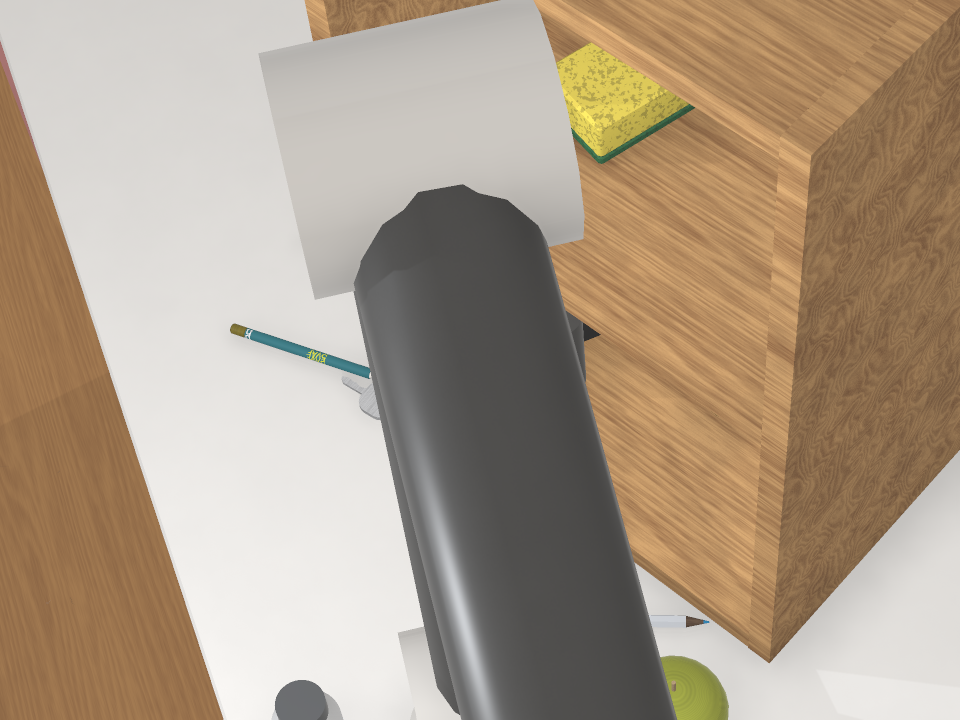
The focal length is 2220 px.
<question>From where this photo was taken, how far away is the pen located at (301, 351), in m? Leave out the unit.</question>
<answer>1.53</answer>
<question>how far away is the spot at pixel (492, 546) from the camera in this shot
[m] Leave out the unit.</question>
<answer>0.73</answer>
<question>What's the depth to the spot at pixel (755, 353), in m? Leave out the unit.</question>
<answer>1.20</answer>
<question>What distance is the spot at pixel (369, 18) from the camera at, in m? Leave out the unit.</question>
<answer>1.24</answer>
<question>How much farther than the spot at pixel (353, 46) is the spot at pixel (822, 555) from the camera, in m? Leave out the unit.</question>
<answer>0.56</answer>
<question>Tell me the distance between the camera and the spot at pixel (672, 405). [m] Leave out the unit.</question>
<answer>1.48</answer>
<question>please estimate depth for the spot at pixel (677, 470)
[m] Leave out the unit.</question>
<answer>1.45</answer>
